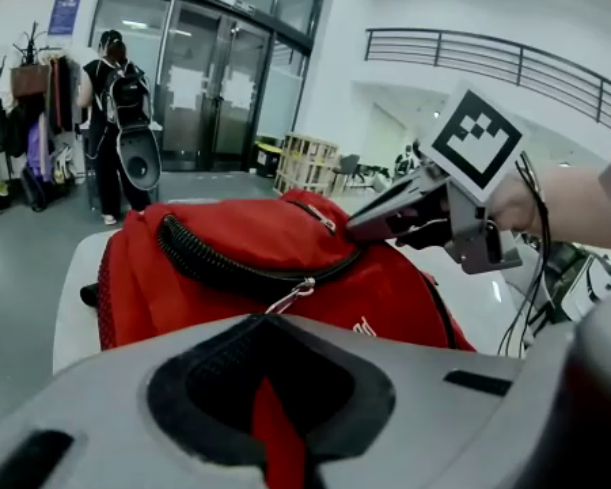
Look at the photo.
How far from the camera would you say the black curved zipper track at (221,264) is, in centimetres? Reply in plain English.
From the lens, the black curved zipper track at (221,264) is about 11.8 centimetres away.
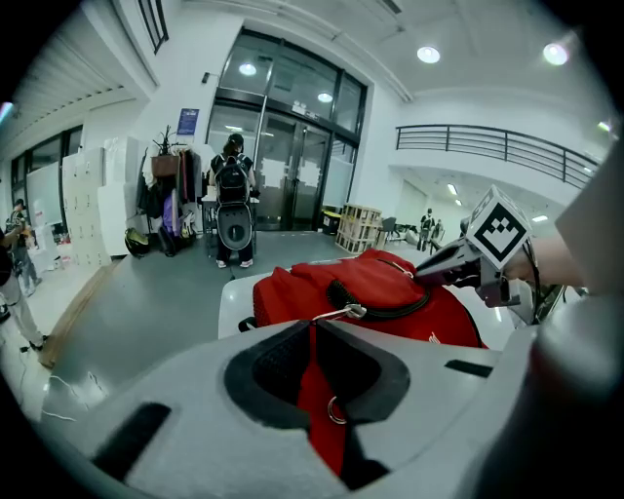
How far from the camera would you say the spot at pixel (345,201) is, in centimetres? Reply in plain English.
From the lens, the spot at pixel (345,201) is about 397.0 centimetres away.
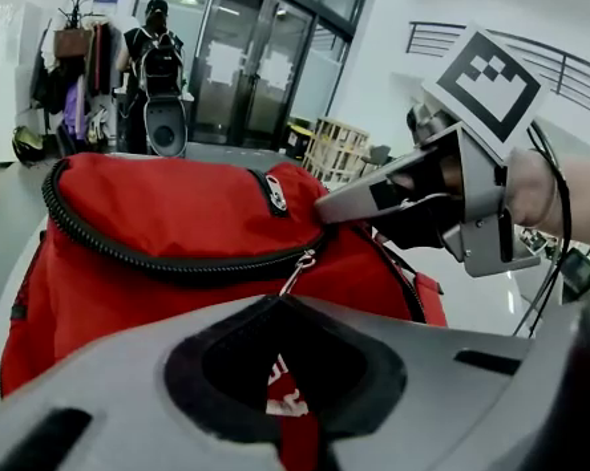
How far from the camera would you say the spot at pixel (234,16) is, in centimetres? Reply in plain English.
From the lens, the spot at pixel (234,16) is about 160.7 centimetres away.
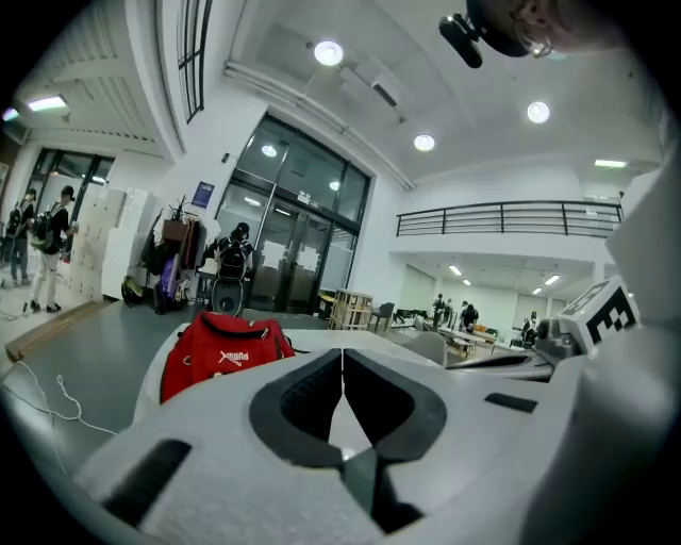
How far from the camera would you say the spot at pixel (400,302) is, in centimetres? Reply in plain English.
From the lens, the spot at pixel (400,302) is about 559.9 centimetres away.
